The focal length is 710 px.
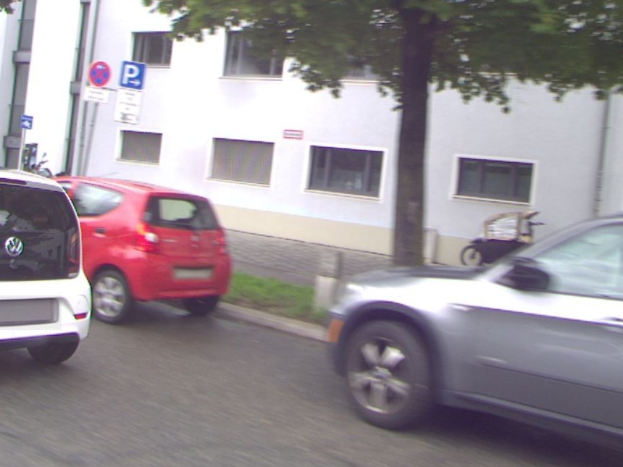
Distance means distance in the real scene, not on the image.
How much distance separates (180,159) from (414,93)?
42.1 ft

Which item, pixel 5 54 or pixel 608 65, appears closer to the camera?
pixel 608 65

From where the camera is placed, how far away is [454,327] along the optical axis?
16.2 feet

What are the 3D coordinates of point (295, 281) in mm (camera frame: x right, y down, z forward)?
(-234, 694, 10880)

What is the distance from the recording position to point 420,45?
862cm

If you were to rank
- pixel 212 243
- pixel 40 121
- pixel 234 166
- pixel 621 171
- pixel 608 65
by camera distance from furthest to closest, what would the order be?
pixel 40 121
pixel 234 166
pixel 621 171
pixel 608 65
pixel 212 243

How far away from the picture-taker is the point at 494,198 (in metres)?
15.8

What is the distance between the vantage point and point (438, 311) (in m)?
5.01

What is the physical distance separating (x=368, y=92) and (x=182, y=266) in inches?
412

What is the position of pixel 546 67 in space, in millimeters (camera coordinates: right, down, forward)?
(3085, -2095, 9149)

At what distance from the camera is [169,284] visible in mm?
7747

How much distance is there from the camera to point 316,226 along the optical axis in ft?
59.1

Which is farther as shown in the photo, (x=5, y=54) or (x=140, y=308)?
(x=5, y=54)

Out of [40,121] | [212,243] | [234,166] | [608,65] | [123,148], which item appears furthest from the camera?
[40,121]

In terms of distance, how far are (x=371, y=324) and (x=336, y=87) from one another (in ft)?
19.0

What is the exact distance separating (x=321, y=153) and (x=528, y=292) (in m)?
15.1

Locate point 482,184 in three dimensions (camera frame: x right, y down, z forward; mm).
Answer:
(3855, -1067, 15920)

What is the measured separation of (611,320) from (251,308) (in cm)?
553

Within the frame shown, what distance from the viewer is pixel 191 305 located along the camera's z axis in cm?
885

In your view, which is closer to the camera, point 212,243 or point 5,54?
point 212,243

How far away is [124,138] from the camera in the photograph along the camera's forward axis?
2194 cm

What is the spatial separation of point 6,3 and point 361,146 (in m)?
11.5

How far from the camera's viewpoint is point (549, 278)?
478cm
